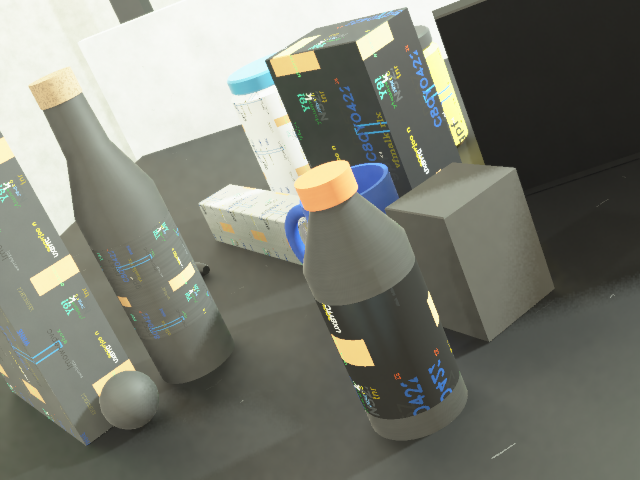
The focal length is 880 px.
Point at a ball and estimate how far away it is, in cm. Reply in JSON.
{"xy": [129, 399], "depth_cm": 58.2}
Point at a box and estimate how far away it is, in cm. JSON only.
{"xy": [366, 98], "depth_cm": 65.3}
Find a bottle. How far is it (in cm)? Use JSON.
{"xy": [134, 239], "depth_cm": 59.2}
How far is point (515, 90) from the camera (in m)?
0.588
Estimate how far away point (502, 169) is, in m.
0.527
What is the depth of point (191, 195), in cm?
104.9
